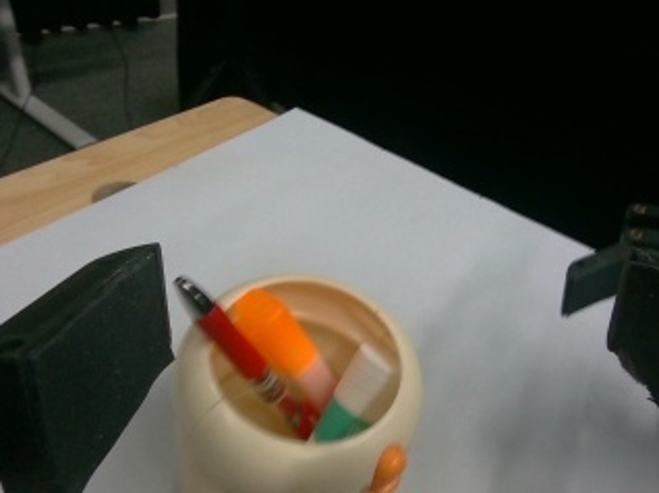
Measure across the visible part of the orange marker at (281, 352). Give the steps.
Physical size ≈ 2.1 cm
Endpoints: (268, 364), (306, 331)
Size in pixels = √((306 − 268)² + (364 − 331)²) = 50 px
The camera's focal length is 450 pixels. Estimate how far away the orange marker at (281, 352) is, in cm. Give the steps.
Depth = focal length × physical size ÷ size in pixels = 450 × 2.1 ÷ 50 = 18.9 cm
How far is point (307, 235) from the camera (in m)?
0.390
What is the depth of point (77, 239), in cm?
32.7
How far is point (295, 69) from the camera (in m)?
1.283
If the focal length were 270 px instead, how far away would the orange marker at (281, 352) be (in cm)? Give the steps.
Depth = focal length × physical size ÷ size in pixels = 270 × 2.1 ÷ 50 = 11.3 cm
